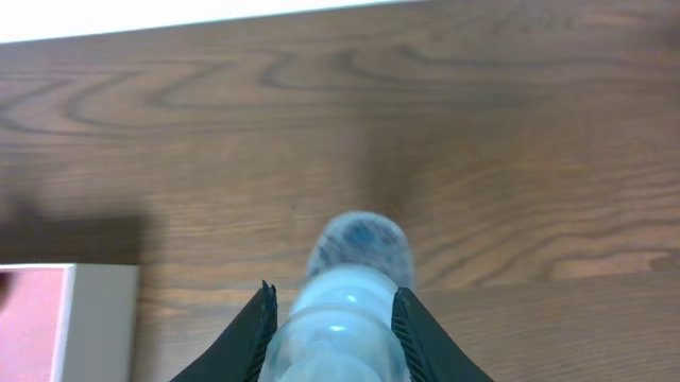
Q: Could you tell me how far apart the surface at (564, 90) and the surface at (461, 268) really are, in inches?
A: 9.5 inches
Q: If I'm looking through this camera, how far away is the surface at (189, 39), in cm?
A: 42.8 centimeters
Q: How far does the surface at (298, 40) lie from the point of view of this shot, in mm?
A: 422 millimeters
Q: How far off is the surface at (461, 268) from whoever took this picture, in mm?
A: 349 millimeters
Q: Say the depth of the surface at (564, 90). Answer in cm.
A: 39.3 centimeters
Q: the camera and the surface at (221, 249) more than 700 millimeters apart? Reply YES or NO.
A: NO
